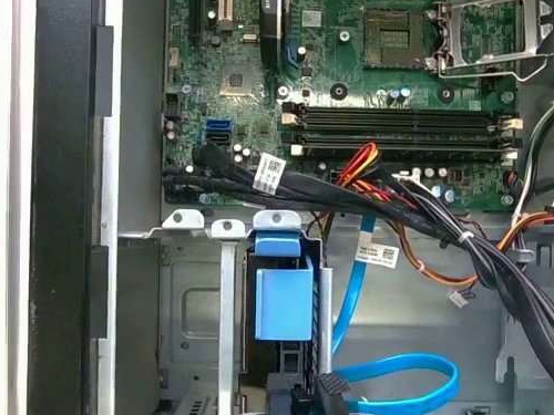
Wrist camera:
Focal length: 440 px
How far does the spot at pixel (x=218, y=61) lie from the point of view of this shot? Measure in cm. No need to be exact. Digits only.
=> 31
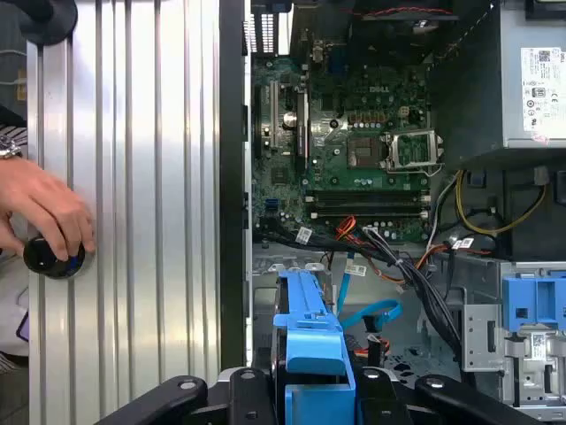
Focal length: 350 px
How far does the spot at pixel (x=234, y=119) lie from the point of view of this shot? Measure in cm. No need to be exact. Digits only.
=> 30
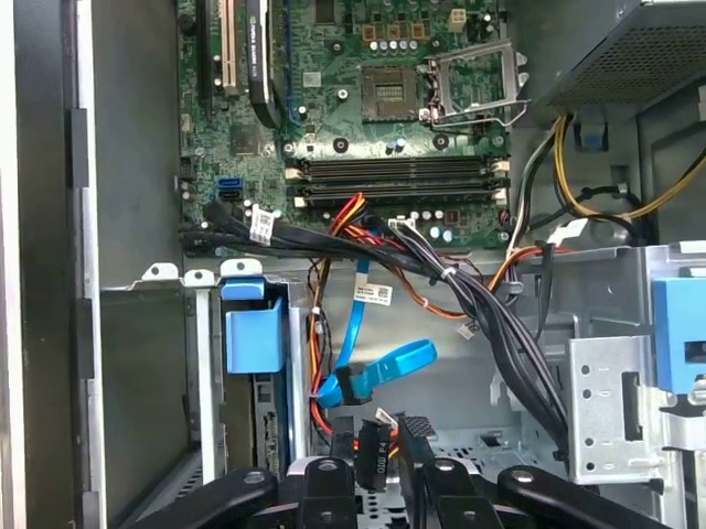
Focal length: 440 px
How far does the spot at pixel (x=434, y=411) lie from the point of view of this shot? Measure in cm. No need to be exact. Digits only.
=> 34
